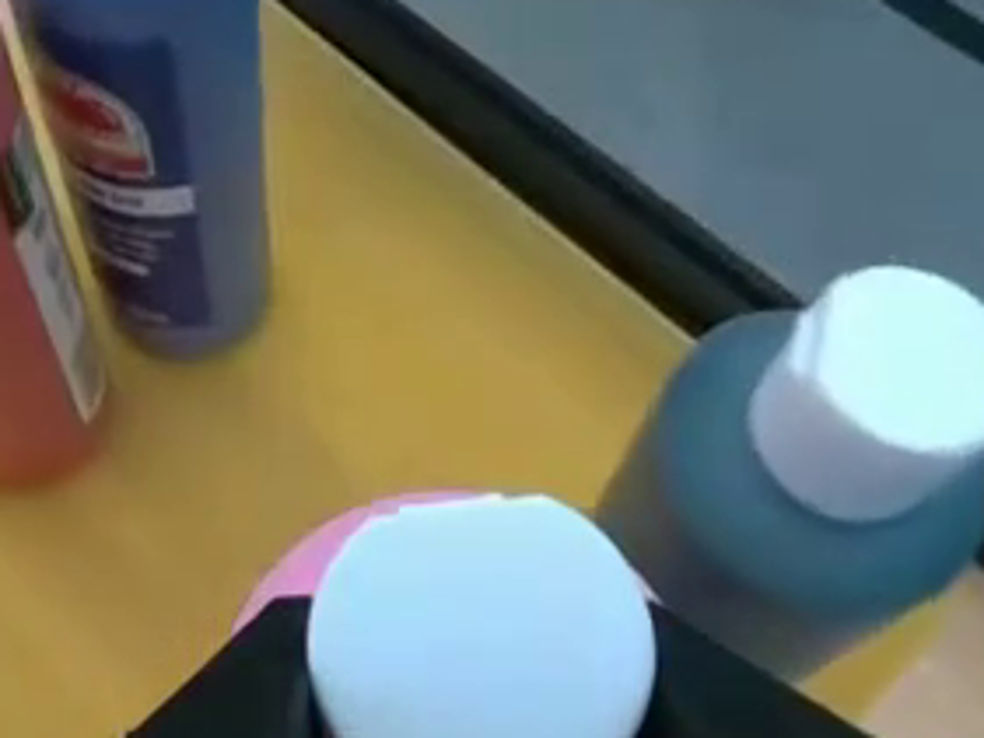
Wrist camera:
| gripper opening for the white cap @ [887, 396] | 3.3 cm. |
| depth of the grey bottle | 15.4 cm. |
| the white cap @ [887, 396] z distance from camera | 13.9 cm. |
